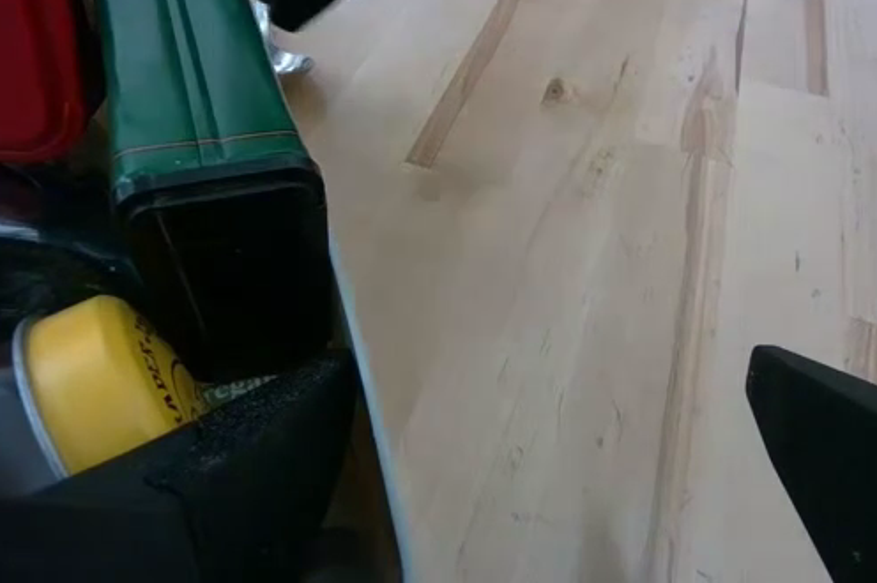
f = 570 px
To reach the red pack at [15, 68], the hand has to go left.
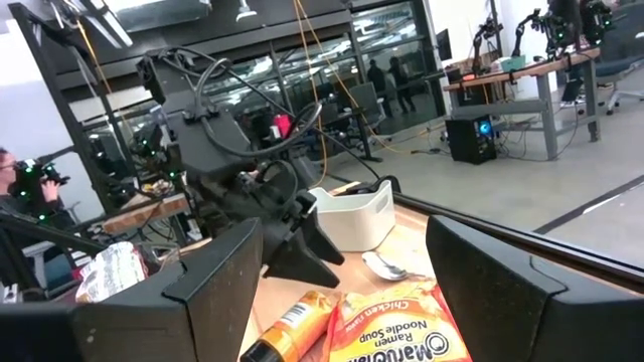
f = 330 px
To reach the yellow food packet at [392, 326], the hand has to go right.
